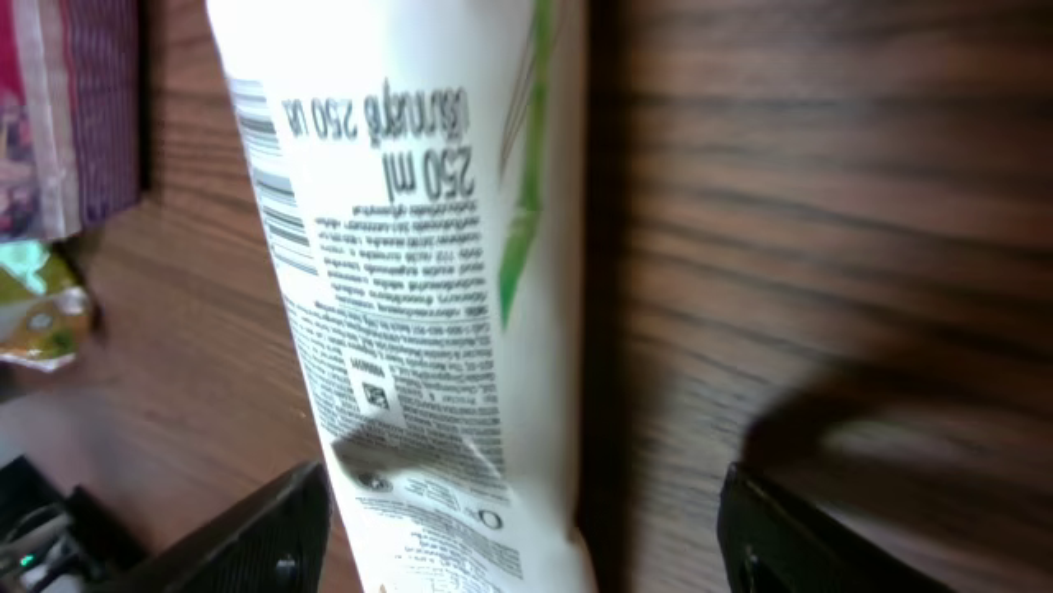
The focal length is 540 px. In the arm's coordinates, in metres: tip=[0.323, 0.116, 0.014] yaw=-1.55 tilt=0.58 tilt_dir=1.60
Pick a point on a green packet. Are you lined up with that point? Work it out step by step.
Green packet: at (45, 303)
Going straight down, the gripper lands at: (520, 490)
Gap right in the picture ≈ -0.292 m
Gap up in the picture ≈ -0.047 m, after correcting for the viewing angle (in raw pixels, the point is above the landing spot)
Picture right, in the arm's axes = (cos(yaw), sin(yaw)) = (cos(-1.55), sin(-1.55)) = (0.021, -1.000)
Picture up, in the arm's axes = (-sin(yaw), cos(yaw)) = (1.000, 0.021)
Move = gap right × picture right + gap up × picture up = -0.292 × (0.021, -1.000) + (-0.047) × (1.000, 0.021) = (-0.053, 0.291) m
Goal = tip + move = (0.323, 0.116) + (-0.053, 0.291) = (0.270, 0.407) m
Distance to move = √((-0.053)² + 0.291²) = 0.296 m
Lined up (within 0.02 m)? 0.296 ≥ 0.02, so no
